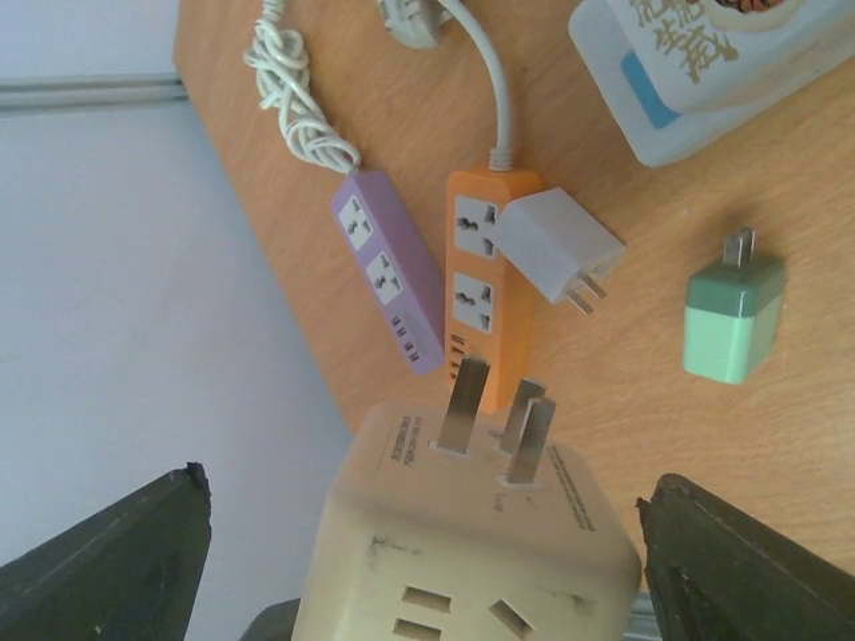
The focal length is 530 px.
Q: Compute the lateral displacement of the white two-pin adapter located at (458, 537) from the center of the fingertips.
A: 0.5 cm to the right
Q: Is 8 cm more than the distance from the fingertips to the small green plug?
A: nope
